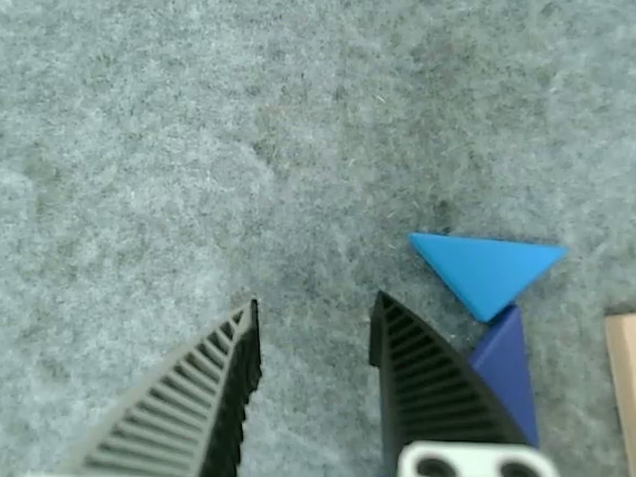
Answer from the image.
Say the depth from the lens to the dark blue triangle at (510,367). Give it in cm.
14.4
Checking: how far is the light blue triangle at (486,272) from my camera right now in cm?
15.0
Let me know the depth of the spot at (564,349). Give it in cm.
15.6
